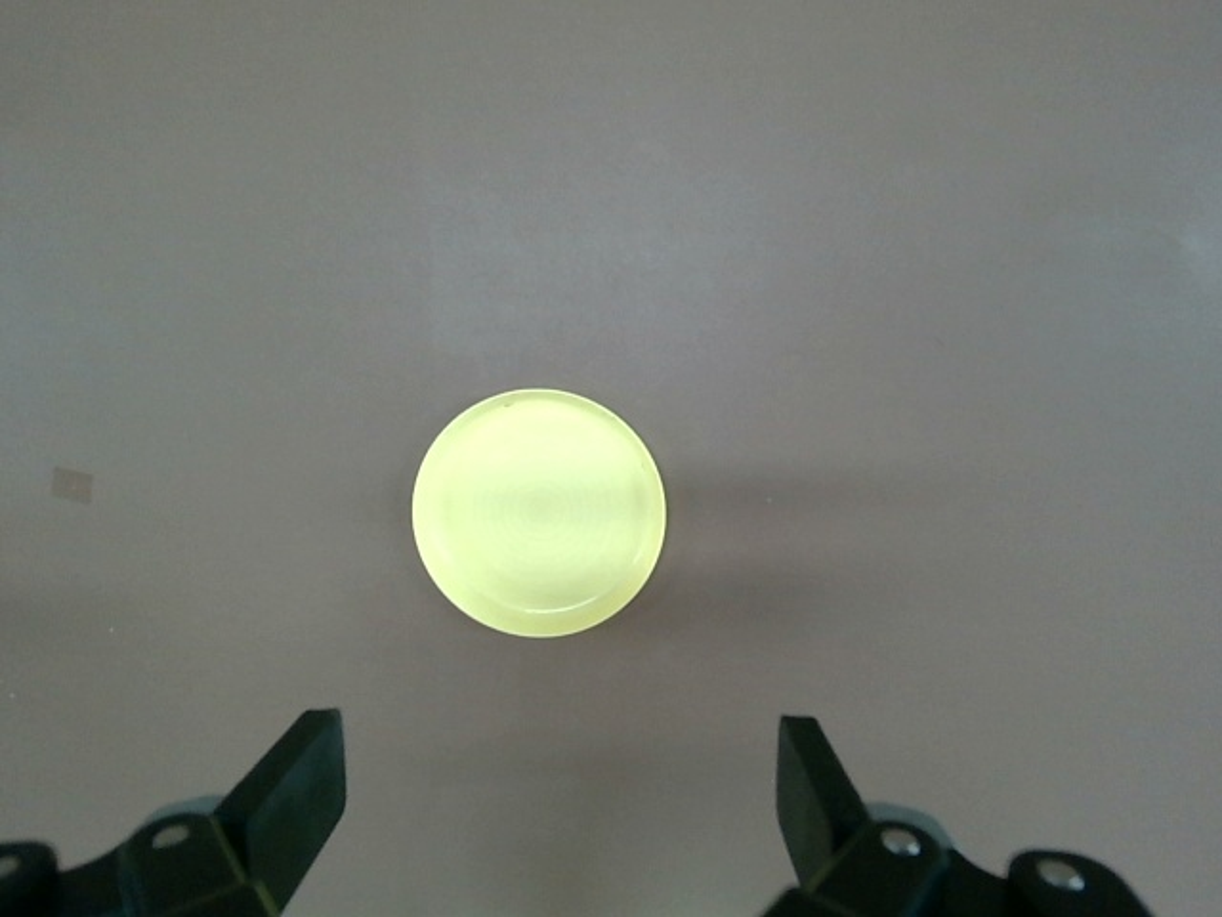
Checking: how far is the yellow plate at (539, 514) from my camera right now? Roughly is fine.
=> 56 cm.
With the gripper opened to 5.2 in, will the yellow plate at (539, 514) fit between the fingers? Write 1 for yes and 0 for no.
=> 0
